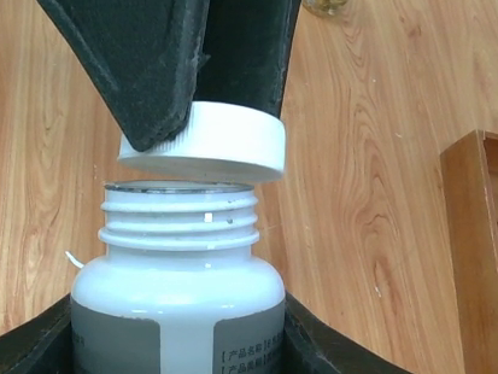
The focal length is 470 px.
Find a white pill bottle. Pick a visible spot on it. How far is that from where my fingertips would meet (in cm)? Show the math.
Where the fingertips would meet: at (182, 295), depth ≈ 14.9 cm
White pill bottle: at (180, 309), depth ≈ 8.9 cm
Forward = object depth − fingertip depth = 8.9 − 14.9 = -6.0 cm
Right of the fingertips ≈ 0.2 cm
Down from the fingertips ≈ -0.5 cm
Straight-line distance = √(forward² + right² + down²) = √((-6.0)² + 0.2² + (-0.5)²) = 6.0 cm
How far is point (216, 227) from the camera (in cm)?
9.5
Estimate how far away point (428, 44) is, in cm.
51.5
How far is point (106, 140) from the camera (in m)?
0.383
